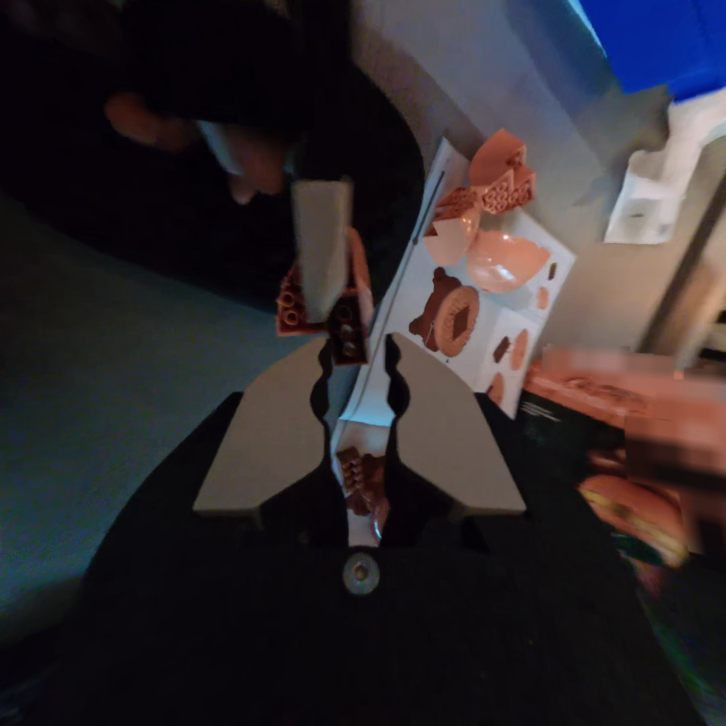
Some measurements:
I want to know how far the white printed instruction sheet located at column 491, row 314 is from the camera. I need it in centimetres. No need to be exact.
26 cm
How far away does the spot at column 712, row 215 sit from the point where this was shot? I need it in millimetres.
368 mm
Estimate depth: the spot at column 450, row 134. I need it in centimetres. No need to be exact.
19 cm
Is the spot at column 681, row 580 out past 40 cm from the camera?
No
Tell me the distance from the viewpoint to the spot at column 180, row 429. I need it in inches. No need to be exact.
7 in
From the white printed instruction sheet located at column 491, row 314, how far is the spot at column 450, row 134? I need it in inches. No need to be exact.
5 in
